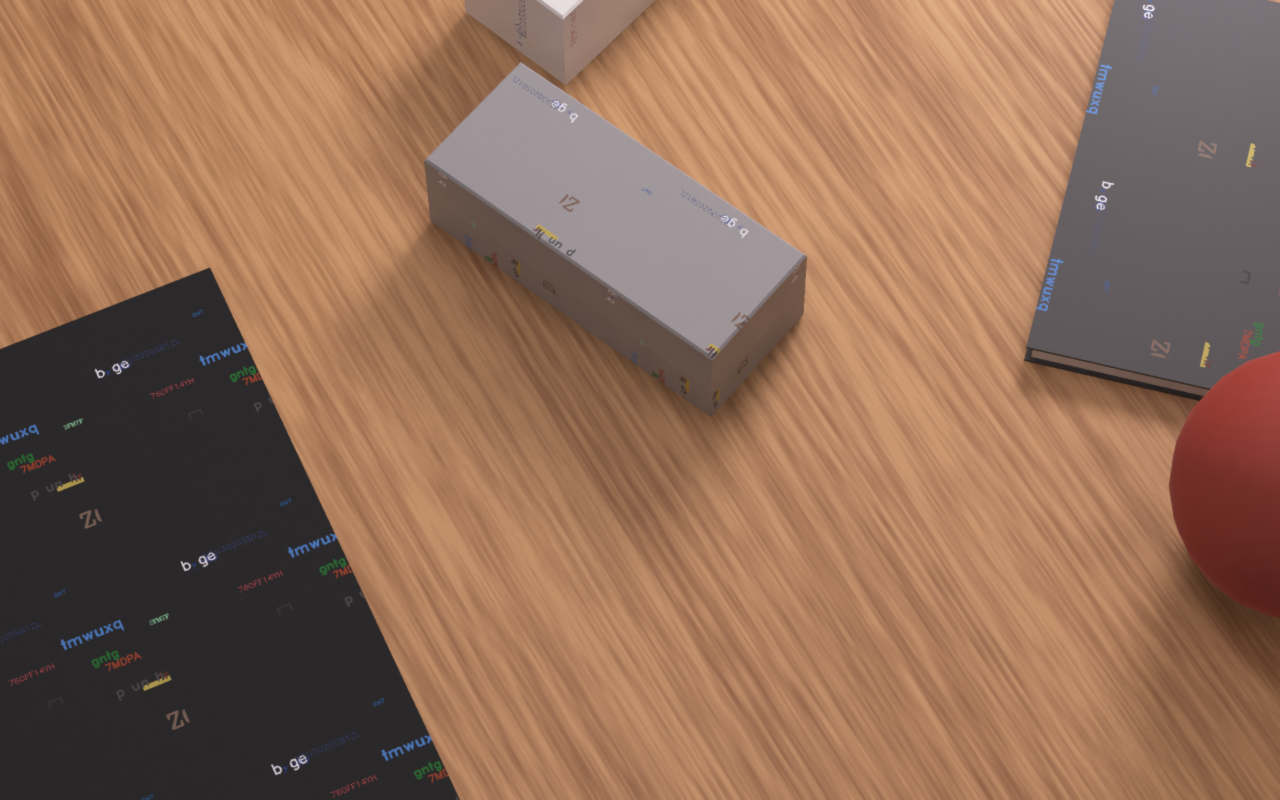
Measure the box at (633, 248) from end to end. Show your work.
Physical size ~ 12.1 cm
Opposite edges: (458, 126), (773, 346)
Size in pixels = sqrt((773 - 458)**2 + (346 - 126)**2) = 384 px
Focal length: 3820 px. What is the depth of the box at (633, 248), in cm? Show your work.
Distance = focal length * physical size / size in pixels = 3820 * 12.1 / 384 = 120.4 cm
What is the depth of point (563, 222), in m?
1.182
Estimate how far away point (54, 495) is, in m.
1.148
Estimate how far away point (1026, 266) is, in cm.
121.7
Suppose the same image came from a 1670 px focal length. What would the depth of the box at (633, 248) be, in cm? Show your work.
Distance = focal length * physical size / size in pixels = 1670 * 12.1 / 384 = 52.6 cm
